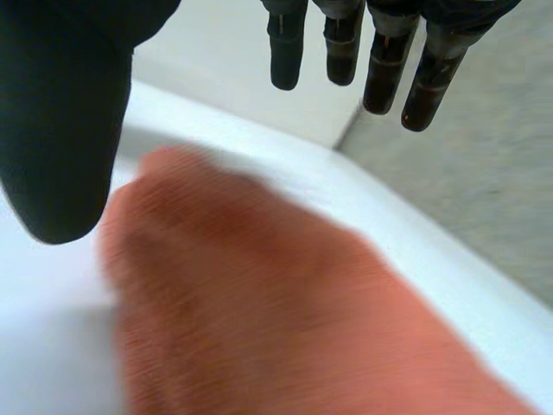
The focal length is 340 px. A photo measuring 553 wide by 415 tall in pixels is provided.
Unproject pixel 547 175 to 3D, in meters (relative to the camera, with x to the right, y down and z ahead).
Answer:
(0.425, -0.045, 0.523)

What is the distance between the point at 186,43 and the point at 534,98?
577mm

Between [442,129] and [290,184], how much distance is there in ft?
1.337

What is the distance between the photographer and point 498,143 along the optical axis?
0.581 metres

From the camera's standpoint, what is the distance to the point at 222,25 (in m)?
0.567

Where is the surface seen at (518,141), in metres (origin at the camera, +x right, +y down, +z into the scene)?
(0.406, -0.105, 0.559)

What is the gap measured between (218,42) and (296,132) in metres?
0.251

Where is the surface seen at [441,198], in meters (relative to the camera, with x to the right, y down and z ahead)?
(0.321, -0.012, 0.646)

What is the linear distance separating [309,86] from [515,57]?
0.362 meters

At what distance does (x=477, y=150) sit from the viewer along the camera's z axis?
1.993 ft

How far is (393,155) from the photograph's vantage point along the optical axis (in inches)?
29.29

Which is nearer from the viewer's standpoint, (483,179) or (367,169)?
(483,179)

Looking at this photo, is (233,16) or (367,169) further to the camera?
(367,169)

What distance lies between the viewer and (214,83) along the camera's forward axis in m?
0.613

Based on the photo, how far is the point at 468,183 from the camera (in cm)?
61.2

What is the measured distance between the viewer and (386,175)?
748mm

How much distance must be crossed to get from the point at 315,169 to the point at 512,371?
0.358 m

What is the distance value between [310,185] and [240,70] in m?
0.291

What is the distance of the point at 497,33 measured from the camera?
0.607 metres

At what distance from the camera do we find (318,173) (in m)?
0.534
